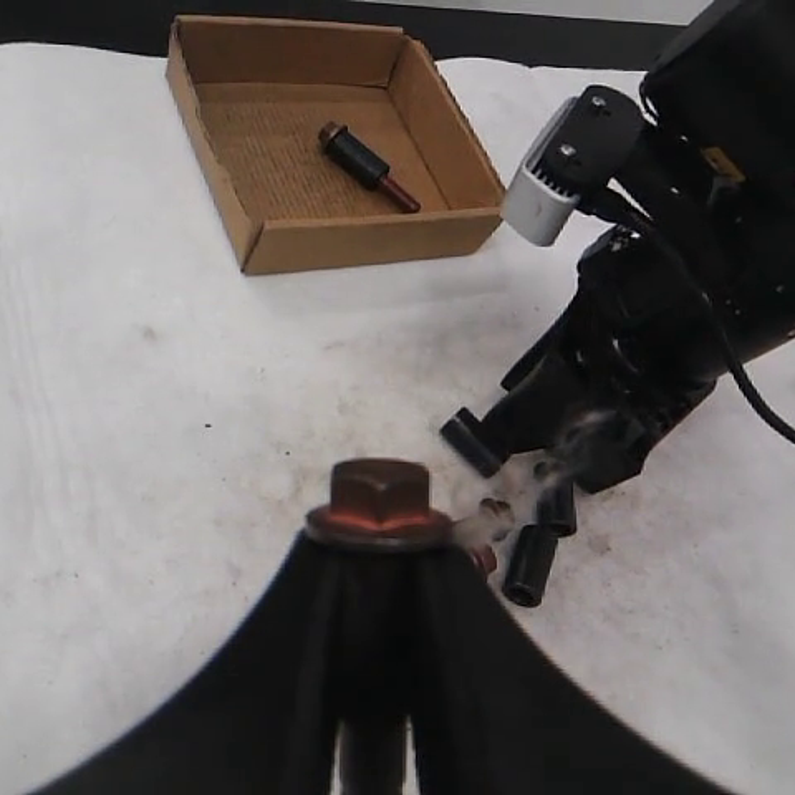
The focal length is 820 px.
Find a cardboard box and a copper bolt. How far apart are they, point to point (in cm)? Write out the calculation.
Cardboard box: at (325, 249), depth ≈ 42.6 cm
Copper bolt: at (376, 494), depth ≈ 10.6 cm
Difference across the image ≈ 7.9 cm
Depth difference = 42.6 − 10.6 = 32.0 cm
Total distance = √(difference across the image² + depth difference²) = √(7.9² + 32.0²) = 33.0 cm
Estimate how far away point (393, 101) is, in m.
0.545
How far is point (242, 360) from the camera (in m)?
0.393
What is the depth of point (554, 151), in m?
0.283
